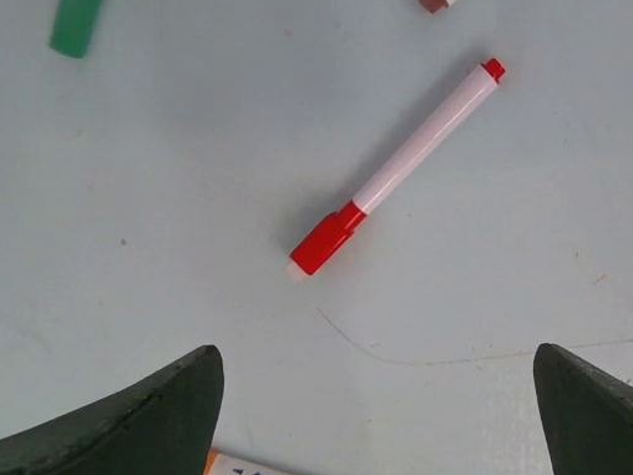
Depth-wise, along the approach, the green cap lies in front of the fingers by 122 millimetres.
The left/right displacement of the green cap relative to the tool tip is 121 millimetres left.
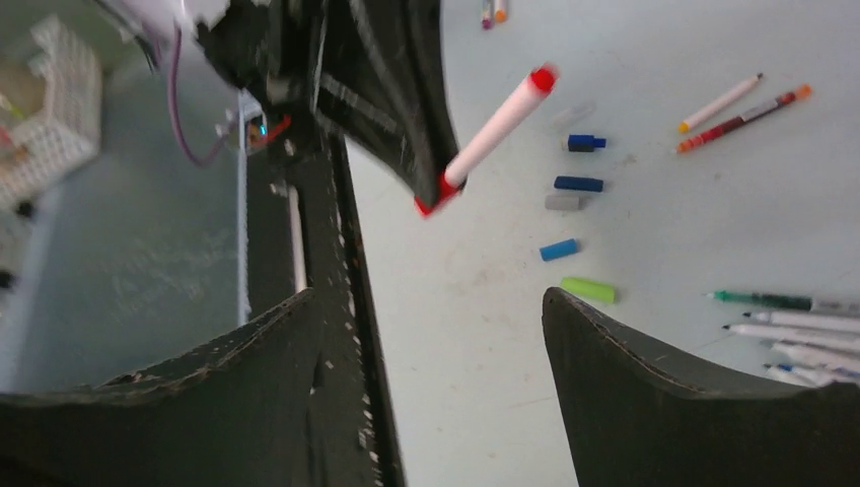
Depth-wise, along the approach, the white pen near [741, 88] lies in front of the fingers by 266 millimetres.
The left/right displacement of the white pen near [741, 88] relative to the tool tip is 273 millimetres right.
